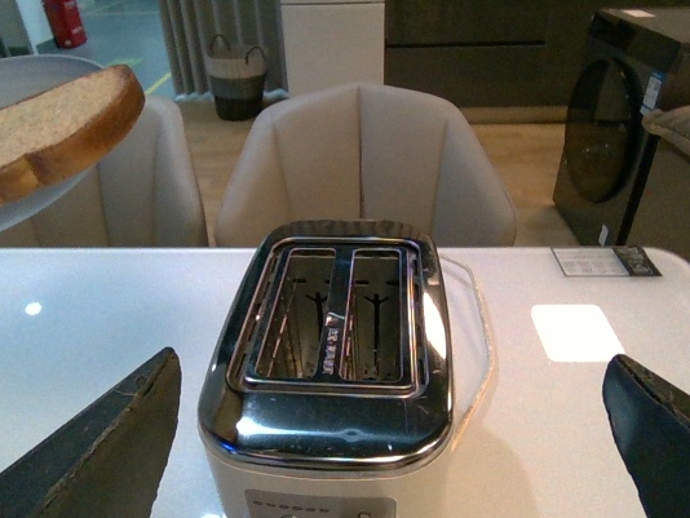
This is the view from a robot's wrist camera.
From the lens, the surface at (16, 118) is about 300 millimetres away.
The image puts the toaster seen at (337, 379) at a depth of 308 millimetres.
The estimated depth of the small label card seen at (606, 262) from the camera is 728 millimetres.
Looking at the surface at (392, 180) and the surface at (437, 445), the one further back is the surface at (392, 180).
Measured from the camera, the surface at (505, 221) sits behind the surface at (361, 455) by 566 millimetres.
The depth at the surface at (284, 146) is 886 millimetres.
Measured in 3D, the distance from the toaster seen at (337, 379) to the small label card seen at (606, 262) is 569 millimetres.
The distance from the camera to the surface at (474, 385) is 546 millimetres.
